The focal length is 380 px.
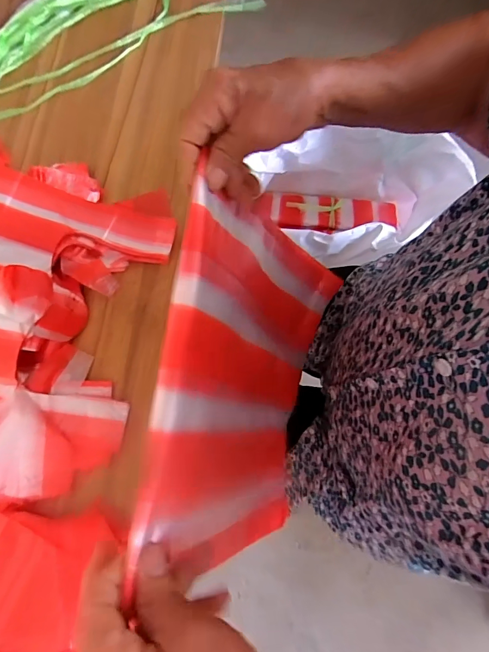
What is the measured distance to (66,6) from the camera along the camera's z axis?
1.978 feet

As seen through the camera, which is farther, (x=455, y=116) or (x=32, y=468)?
(x=32, y=468)

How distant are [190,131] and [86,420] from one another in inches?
12.92

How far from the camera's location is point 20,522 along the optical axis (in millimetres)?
397

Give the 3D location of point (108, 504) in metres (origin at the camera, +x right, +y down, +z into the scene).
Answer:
(-0.152, 0.199, 0.422)

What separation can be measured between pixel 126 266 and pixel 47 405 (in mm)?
193

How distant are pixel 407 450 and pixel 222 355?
0.167 meters

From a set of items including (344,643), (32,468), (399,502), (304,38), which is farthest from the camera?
(304,38)

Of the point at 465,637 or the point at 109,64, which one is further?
the point at 465,637

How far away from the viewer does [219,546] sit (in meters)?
0.297

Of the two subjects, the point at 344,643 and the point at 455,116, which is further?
the point at 344,643

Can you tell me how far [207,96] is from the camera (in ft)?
0.818

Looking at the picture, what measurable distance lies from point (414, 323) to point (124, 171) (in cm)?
55.1

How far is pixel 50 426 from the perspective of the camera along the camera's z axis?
421 mm

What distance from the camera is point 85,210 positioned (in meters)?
0.483

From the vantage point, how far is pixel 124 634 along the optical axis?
18.3cm

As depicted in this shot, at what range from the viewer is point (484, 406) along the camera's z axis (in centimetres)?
24.5

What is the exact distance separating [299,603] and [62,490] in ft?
1.908

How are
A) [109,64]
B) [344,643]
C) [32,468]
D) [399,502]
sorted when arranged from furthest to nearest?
1. [344,643]
2. [109,64]
3. [32,468]
4. [399,502]

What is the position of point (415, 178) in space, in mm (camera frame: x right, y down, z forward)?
(309, -266, 683)

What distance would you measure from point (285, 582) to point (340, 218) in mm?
767

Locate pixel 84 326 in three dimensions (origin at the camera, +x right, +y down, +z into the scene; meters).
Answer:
(-0.199, 0.000, 0.471)

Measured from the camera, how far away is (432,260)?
0.332 metres
